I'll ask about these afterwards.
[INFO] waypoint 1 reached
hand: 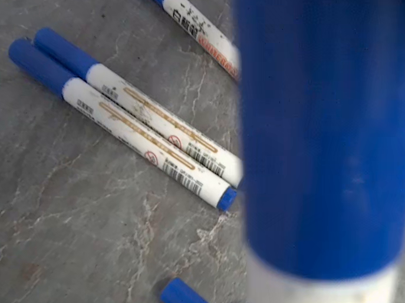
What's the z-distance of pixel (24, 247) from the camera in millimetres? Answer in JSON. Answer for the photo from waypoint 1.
{"result_mm": 210}
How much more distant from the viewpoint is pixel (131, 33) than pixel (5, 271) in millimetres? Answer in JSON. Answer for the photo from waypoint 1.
{"result_mm": 66}
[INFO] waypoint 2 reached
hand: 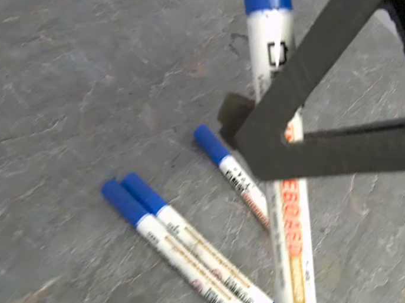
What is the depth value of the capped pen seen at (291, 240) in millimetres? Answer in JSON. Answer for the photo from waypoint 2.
{"result_mm": 125}
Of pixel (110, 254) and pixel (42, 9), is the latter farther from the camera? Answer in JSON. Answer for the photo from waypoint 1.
{"result": true}
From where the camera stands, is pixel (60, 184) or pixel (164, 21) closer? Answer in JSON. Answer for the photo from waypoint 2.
{"result": "pixel (60, 184)"}
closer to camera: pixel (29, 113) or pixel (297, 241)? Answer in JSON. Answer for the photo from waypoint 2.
{"result": "pixel (297, 241)"}
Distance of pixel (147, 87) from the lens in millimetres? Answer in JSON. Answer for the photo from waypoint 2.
{"result_mm": 370}
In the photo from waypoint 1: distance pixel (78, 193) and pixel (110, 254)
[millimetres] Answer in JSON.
{"result_mm": 35}
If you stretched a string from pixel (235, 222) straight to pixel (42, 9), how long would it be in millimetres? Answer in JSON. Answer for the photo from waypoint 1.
{"result_mm": 163}
